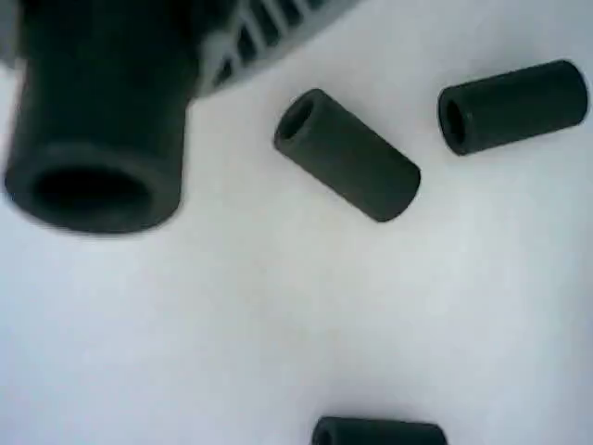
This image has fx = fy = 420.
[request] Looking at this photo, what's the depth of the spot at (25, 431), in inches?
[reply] 9.1
